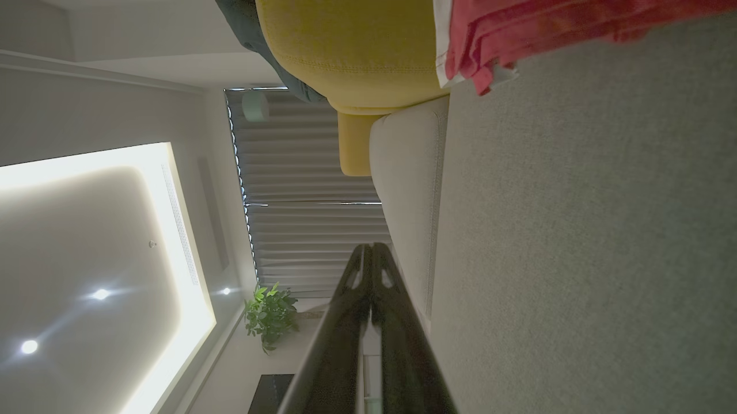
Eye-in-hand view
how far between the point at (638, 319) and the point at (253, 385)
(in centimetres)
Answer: Approx. 362 cm.
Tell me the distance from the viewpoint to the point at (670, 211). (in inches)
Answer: Approx. 4 in.
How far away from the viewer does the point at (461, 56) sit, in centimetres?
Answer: Approx. 13 cm.
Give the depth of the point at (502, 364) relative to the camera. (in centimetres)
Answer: Approx. 23 cm.
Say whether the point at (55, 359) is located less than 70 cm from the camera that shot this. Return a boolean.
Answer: False
